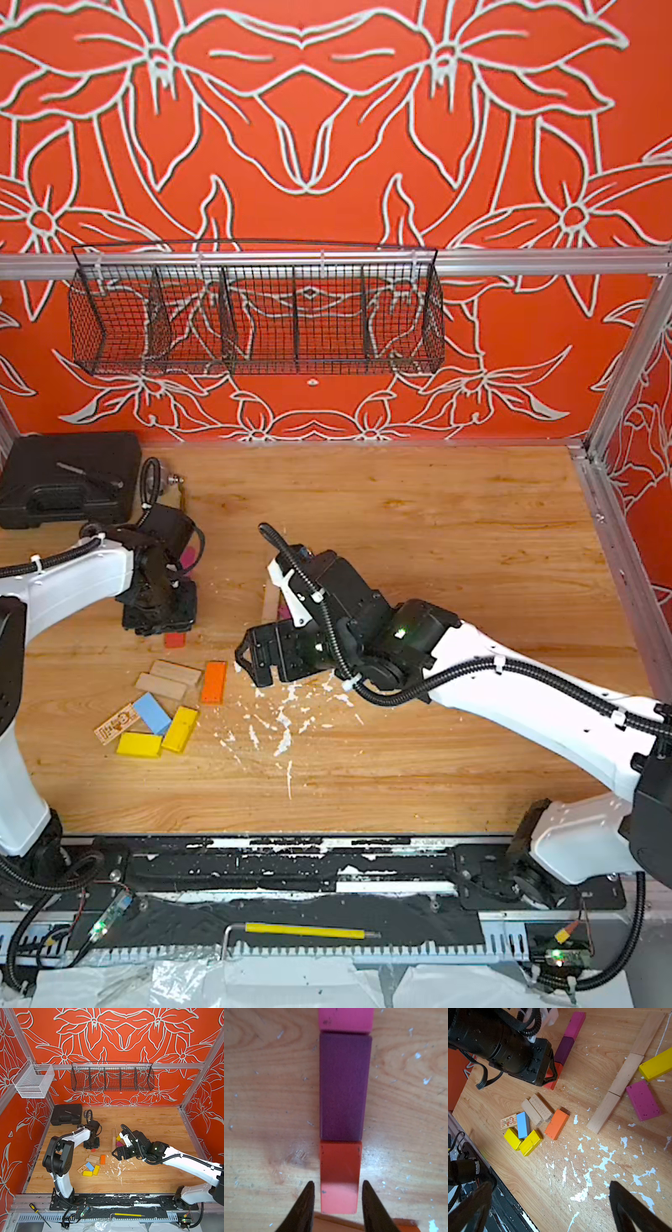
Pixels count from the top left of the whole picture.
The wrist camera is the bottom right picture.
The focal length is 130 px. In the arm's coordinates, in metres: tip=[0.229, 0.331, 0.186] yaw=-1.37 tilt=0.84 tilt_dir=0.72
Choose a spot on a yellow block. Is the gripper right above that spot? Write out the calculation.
Yellow block: at (664, 1062)
Spot straight below the gripper: (594, 1165)
Gap right in the picture ≈ 0.125 m
Gap up in the picture ≈ 0.158 m
Picture right, in the arm's axes = (cos(yaw), sin(yaw)) = (cos(-1.37), sin(-1.37)) = (0.199, -0.980)
Picture up, in the arm's axes = (-sin(yaw), cos(yaw)) = (0.980, 0.199)
Move = gap right · picture right + gap up · picture up = 0.125 · (0.199, -0.980) + 0.158 · (0.980, 0.199) = (0.180, -0.091) m
Target = tip + move = (0.229, 0.331) + (0.180, -0.091) = (0.409, 0.240) m
Distance to move = √(0.180² + (-0.091)²) = 0.202 m
Lined up (within 0.02 m)? 0.202 ≥ 0.02, so no
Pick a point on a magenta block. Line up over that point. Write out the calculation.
Magenta block: at (643, 1100)
Spot straight below the gripper: (594, 1165)
Gap right in the picture ≈ 0.089 m
Gap up in the picture ≈ 0.102 m
Picture right, in the arm's axes = (cos(yaw), sin(yaw)) = (cos(-1.37), sin(-1.37)) = (0.199, -0.980)
Picture up, in the arm's axes = (-sin(yaw), cos(yaw)) = (0.980, 0.199)
Move = gap right · picture right + gap up · picture up = 0.089 · (0.199, -0.980) + 0.102 · (0.980, 0.199) = (0.118, -0.067) m
Target = tip + move = (0.229, 0.331) + (0.118, -0.067) = (0.347, 0.264) m
Distance to move = √(0.118² + (-0.067)²) = 0.136 m
Already lined up (within 0.02 m)? 0.136 ≥ 0.02, so no
